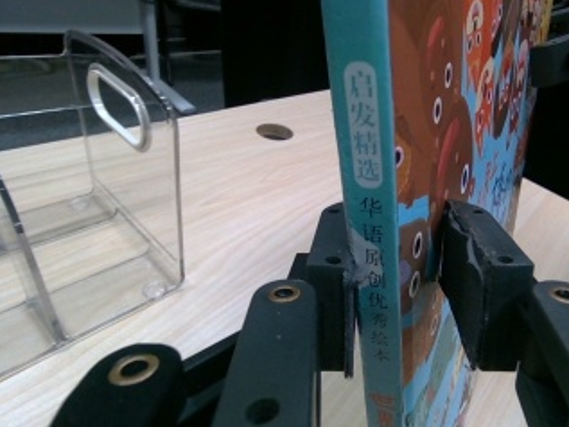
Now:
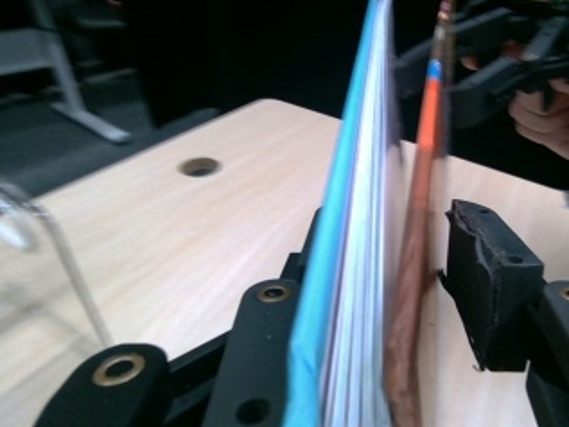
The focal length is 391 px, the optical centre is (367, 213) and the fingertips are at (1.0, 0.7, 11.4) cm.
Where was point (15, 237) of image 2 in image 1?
[127, 134]
